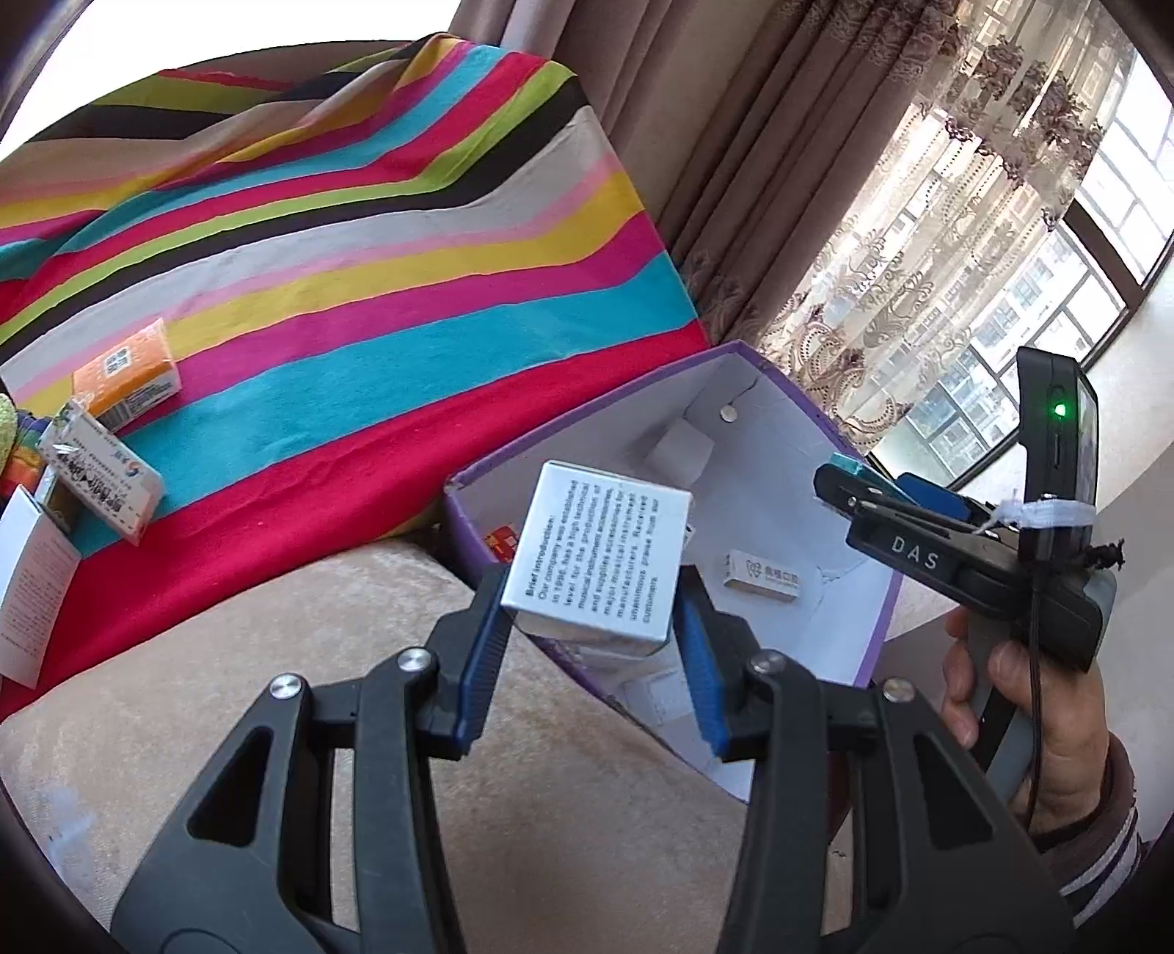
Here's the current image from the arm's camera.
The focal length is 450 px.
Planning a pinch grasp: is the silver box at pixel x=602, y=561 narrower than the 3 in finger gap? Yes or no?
yes
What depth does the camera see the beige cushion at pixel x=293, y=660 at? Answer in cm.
That's 10.4 cm.
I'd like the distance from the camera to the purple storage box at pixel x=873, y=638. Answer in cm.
25.2 cm or so.
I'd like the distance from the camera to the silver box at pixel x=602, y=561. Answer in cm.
The depth is 10.3 cm.
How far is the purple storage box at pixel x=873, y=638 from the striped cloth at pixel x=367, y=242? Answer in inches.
~19.2 in
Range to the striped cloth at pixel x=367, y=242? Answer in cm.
30.3 cm.
